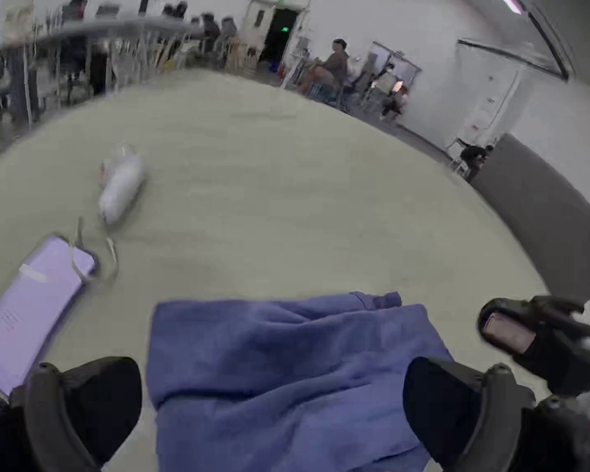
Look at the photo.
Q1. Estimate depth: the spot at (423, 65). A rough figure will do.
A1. Roughly 5.10 m.

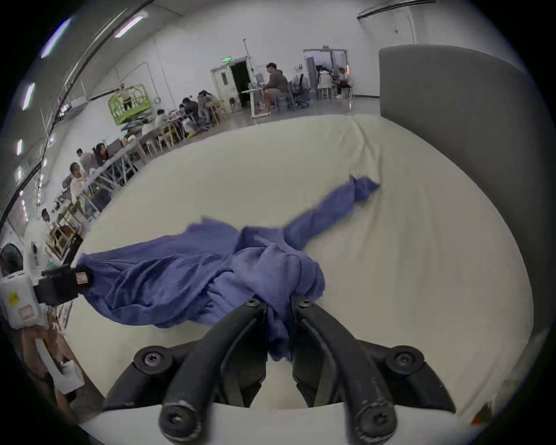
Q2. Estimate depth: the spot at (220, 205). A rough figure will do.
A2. Roughly 0.41 m.

